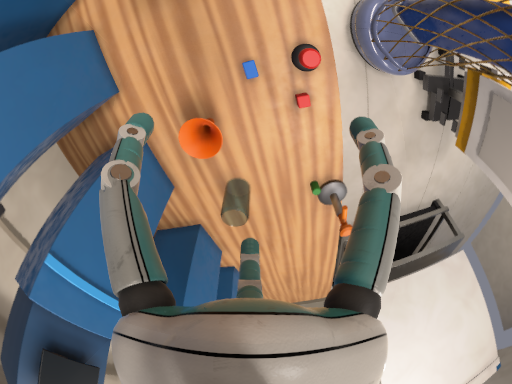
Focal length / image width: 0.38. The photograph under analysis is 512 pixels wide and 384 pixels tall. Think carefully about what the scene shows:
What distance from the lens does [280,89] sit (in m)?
0.41

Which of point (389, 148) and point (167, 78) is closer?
point (167, 78)

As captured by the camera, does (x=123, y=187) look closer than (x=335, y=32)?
Yes

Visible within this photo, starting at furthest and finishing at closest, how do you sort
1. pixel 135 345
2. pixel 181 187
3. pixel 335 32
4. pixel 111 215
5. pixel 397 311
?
pixel 397 311 → pixel 335 32 → pixel 181 187 → pixel 111 215 → pixel 135 345

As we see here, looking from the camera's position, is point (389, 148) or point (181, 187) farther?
point (389, 148)

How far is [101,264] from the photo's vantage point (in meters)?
0.28

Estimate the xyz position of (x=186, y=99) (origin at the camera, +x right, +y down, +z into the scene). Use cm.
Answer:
(-17.4, -23.2, 42.4)

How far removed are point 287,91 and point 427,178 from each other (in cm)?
220.8

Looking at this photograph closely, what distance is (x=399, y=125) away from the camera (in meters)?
1.23

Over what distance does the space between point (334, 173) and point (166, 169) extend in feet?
1.75

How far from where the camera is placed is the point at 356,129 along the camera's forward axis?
0.10 m

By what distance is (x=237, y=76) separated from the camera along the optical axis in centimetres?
39.0

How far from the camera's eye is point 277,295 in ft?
4.42

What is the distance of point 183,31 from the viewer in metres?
0.31

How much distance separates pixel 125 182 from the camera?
2.47 inches

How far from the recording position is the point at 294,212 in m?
0.69

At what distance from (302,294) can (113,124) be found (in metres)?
1.58

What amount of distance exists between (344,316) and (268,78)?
46.1 centimetres

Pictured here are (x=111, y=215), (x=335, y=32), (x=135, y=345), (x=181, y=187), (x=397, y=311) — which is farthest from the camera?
(x=397, y=311)

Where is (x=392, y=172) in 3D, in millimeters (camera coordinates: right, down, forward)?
(56, -8, 66)

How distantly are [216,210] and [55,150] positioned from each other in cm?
179.5

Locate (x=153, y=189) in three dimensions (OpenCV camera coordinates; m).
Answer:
(-0.296, -0.007, 0.504)

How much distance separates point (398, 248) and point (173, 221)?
310.2 cm
